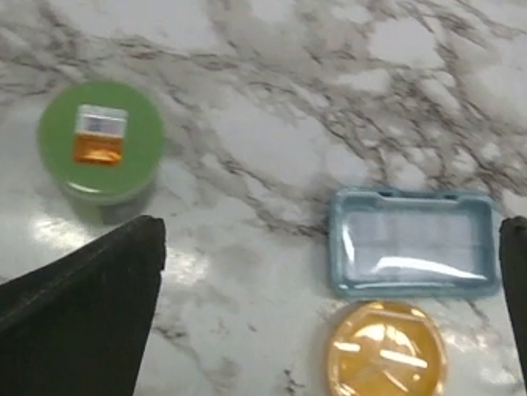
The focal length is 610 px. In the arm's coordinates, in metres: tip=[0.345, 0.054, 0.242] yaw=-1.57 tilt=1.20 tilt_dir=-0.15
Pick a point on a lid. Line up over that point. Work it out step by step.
Lid: at (385, 350)
Going straight down, the gripper lands at: (211, 293)
Gap right in the image: about 0.103 m
Gap up in the image: about -0.032 m
Image right, in the arm's axes = (cos(yaw), sin(yaw)) = (cos(-1.57), sin(-1.57)) = (0.001, -1.000)
Image up, in the arm's axes = (-sin(yaw), cos(yaw)) = (1.000, 0.001)
Move = gap right * image right + gap up * image up = 0.103 * (0.001, -1.000) + (-0.032) * (1.000, 0.001) = (-0.032, -0.103) m
New position = tip + move = (0.345, 0.054) + (-0.032, -0.103) = (0.313, -0.049) m
Length of the move = sqrt((-0.032)^2 + (-0.103)^2) = 0.108 m
Already lined up (within 0.02 m)? 0.108 >= 0.02, so no
